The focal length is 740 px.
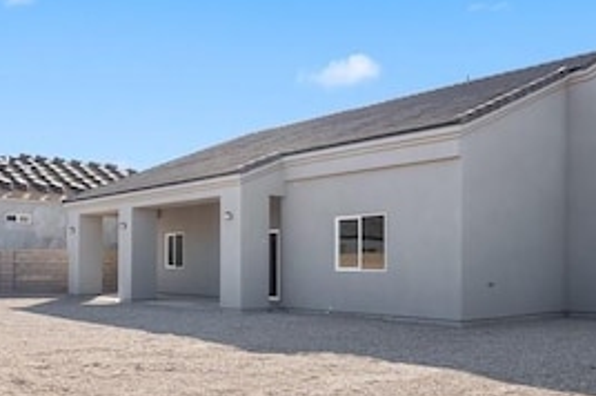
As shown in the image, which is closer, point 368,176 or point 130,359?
point 130,359

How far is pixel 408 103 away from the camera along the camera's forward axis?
20533 millimetres

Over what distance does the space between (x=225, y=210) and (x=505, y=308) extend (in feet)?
22.8

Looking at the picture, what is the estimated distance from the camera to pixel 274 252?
18.5 m

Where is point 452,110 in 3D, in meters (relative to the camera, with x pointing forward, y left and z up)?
(15.38, -3.20, 1.79)

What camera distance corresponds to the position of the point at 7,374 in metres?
8.55

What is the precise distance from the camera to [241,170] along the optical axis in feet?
56.3

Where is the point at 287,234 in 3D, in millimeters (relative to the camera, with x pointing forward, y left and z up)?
(17475, 235, -891)

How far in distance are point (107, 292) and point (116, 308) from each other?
22.4 ft

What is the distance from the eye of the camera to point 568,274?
15142mm

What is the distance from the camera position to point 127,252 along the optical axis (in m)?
21.5

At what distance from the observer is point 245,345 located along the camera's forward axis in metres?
11.0

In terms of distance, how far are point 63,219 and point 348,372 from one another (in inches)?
919

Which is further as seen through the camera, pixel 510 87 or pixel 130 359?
pixel 510 87

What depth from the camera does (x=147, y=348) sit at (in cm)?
1093

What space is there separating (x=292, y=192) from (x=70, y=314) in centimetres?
598

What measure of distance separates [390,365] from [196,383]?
251cm

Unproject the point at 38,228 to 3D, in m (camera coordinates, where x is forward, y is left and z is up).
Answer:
(28.80, 10.05, -1.21)

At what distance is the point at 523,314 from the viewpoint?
47.1 feet

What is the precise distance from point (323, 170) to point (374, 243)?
229 centimetres
